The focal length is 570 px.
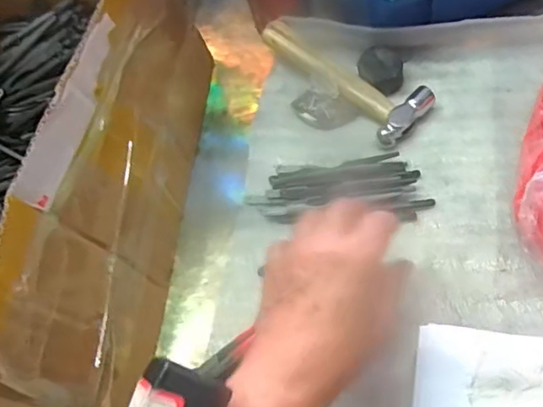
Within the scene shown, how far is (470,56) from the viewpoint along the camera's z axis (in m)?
0.468

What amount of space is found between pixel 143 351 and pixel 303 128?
21.0 centimetres

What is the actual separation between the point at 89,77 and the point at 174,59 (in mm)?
100

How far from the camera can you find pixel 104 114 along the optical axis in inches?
14.48

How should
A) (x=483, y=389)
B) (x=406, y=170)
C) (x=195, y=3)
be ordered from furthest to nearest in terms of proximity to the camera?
1. (x=195, y=3)
2. (x=406, y=170)
3. (x=483, y=389)

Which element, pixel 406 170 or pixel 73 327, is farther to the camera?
pixel 406 170

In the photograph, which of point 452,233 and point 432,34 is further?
point 432,34

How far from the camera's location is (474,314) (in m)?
0.375

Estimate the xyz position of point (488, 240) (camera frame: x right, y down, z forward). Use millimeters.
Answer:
(159, 28, 398)

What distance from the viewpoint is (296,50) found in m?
0.486

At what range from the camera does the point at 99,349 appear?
34.6 centimetres

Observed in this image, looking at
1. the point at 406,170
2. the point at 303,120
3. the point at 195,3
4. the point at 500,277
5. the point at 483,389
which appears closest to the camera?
the point at 483,389

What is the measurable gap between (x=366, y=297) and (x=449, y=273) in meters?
0.127

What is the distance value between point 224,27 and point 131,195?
0.783 ft

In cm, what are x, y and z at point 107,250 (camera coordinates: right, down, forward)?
(-9.6, 2.8, 36.5)

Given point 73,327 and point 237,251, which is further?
point 237,251

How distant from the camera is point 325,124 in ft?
1.549

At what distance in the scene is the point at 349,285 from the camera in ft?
0.946

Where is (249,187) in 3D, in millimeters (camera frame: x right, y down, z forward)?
(-16, -13, 459)

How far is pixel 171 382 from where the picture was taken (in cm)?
23.7

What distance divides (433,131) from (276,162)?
5.12 inches

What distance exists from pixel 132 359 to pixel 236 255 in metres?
0.101

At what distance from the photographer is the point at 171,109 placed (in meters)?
0.440
